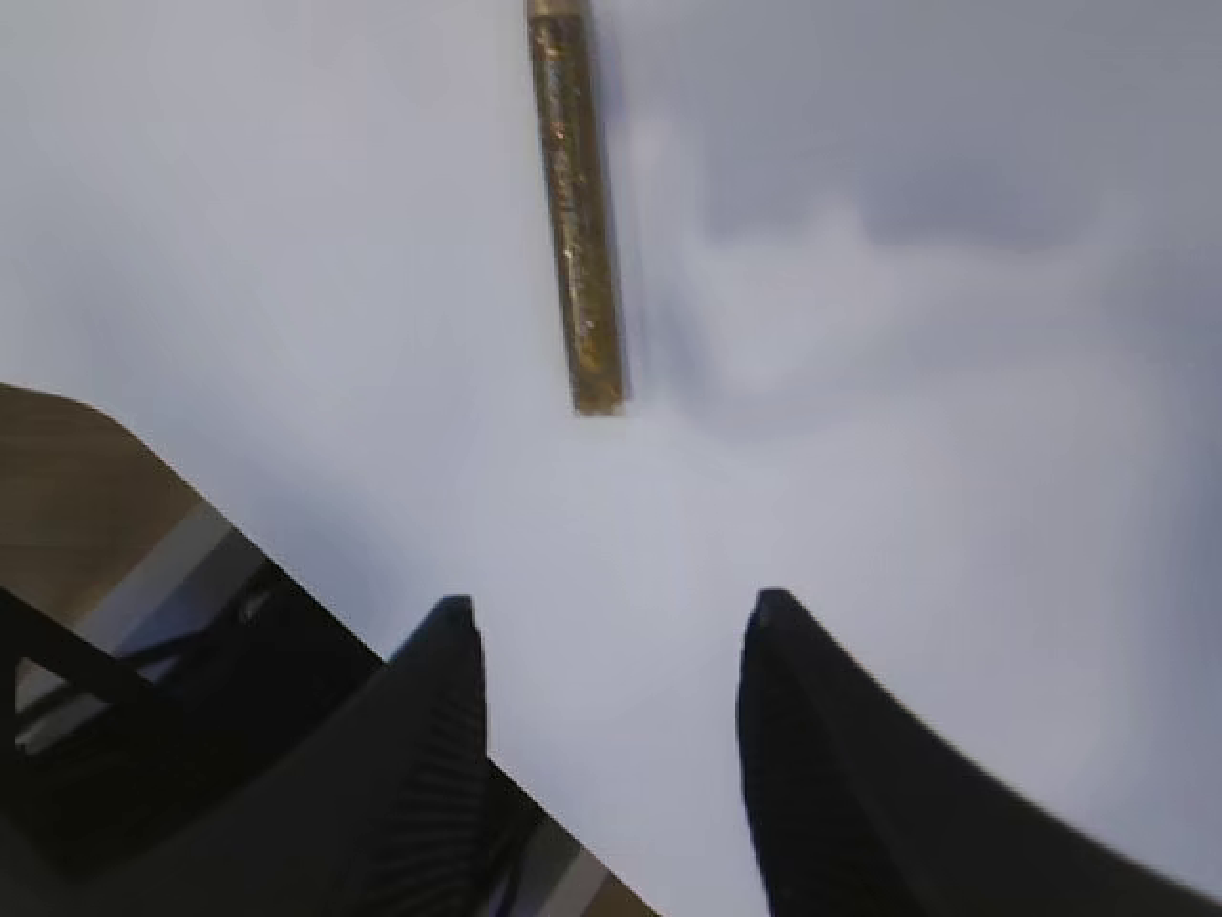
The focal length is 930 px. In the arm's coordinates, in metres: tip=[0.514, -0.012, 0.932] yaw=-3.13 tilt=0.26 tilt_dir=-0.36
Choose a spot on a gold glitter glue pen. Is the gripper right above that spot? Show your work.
Gold glitter glue pen: pixel (562, 46)
Spot straight below the gripper: (718, 352)
Gap right in the picture ≈ -0.039 m
Gap up in the picture ≈ 0.074 m
Picture right, in the arm's axes = (cos(yaw), sin(yaw)) = (cos(-3.13), sin(-3.13)) = (-1.000, -0.012)
Picture up, in the arm's axes = (-sin(yaw), cos(yaw)) = (0.012, -1.000)
Move = gap right · picture right + gap up · picture up = -0.039 · (-1.000, -0.012) + 0.074 · (0.012, -1.000) = (0.040, -0.074) m
Target = tip + move = (0.514, -0.012) + (0.040, -0.074) = (0.554, -0.086) m
Length of the move = √(0.040² + (-0.074)²) = 0.084 m
Lined up (within 0.02 m)? 0.084 ≥ 0.02, so no
